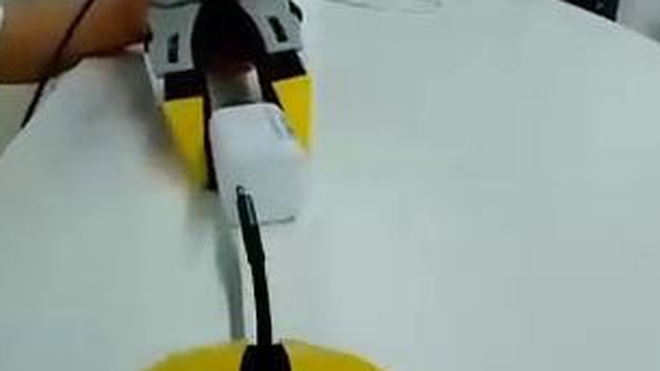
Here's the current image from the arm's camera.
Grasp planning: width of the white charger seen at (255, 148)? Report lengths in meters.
0.04 m
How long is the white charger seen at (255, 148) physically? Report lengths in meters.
0.05 m
